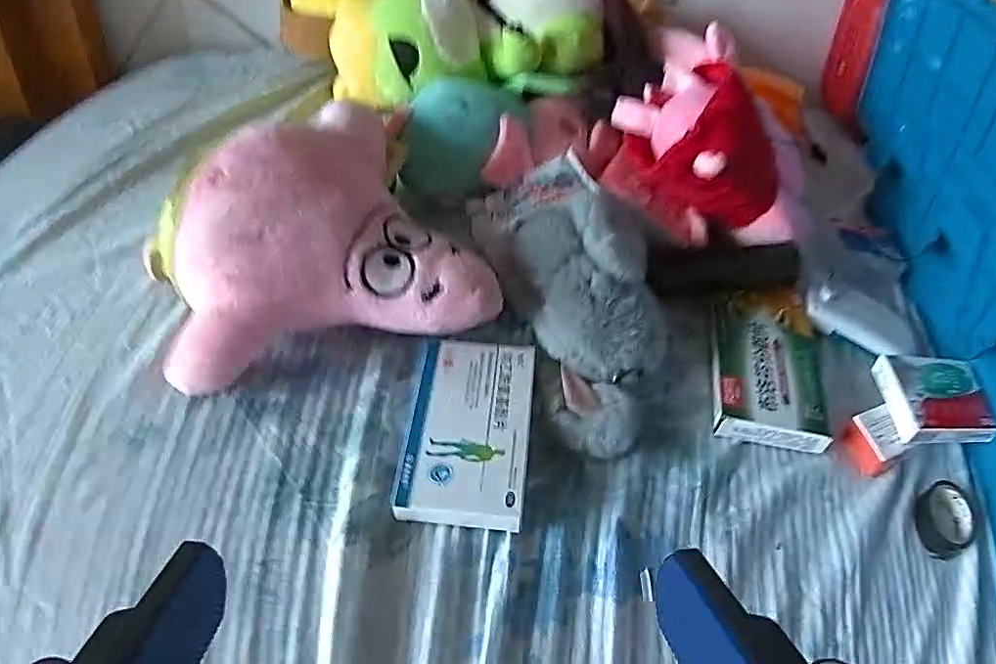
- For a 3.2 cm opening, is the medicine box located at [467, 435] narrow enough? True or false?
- false
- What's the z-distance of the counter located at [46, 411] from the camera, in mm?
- ~379 mm
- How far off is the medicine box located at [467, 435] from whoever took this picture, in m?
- ~0.347 m
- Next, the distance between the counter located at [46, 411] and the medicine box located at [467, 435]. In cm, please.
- ~30.8 cm
